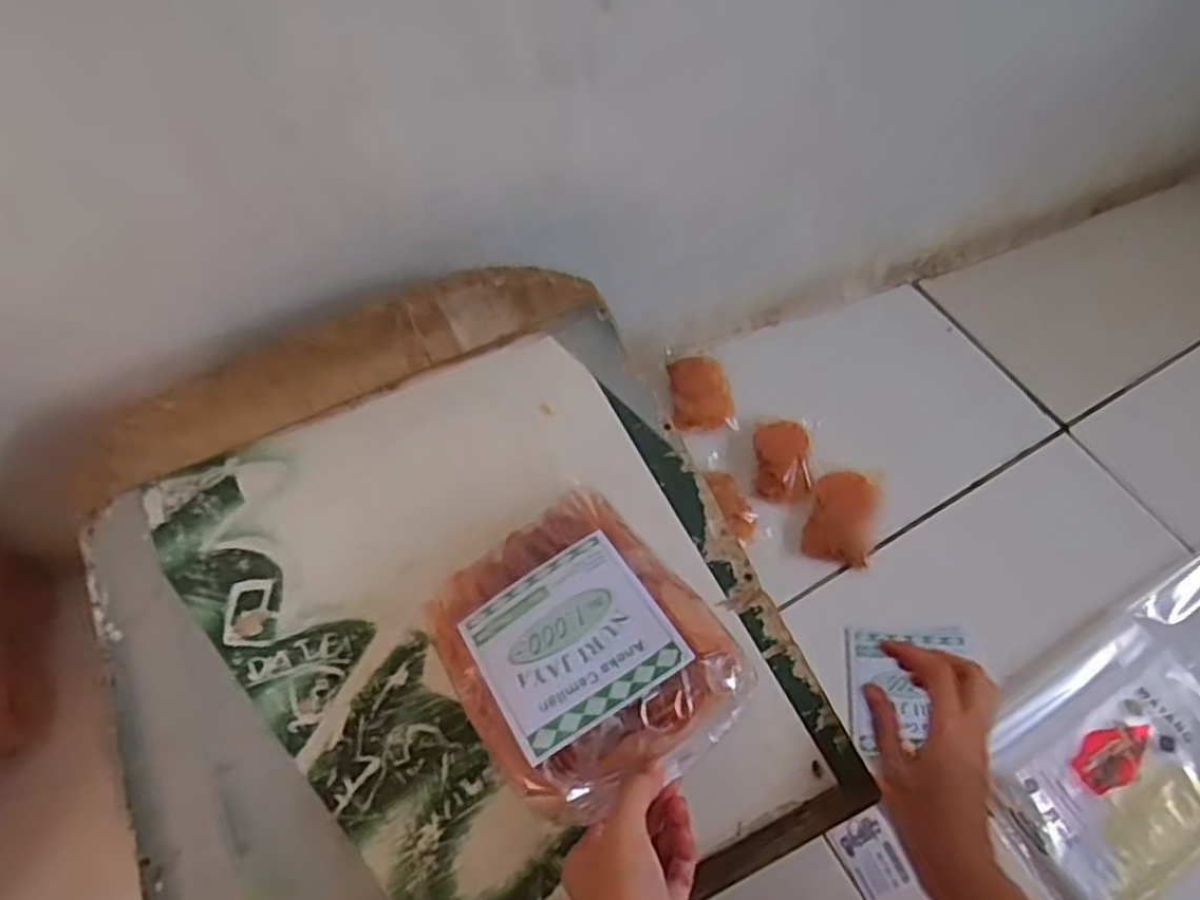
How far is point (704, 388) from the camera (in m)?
0.76
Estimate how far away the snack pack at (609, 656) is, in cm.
43.0
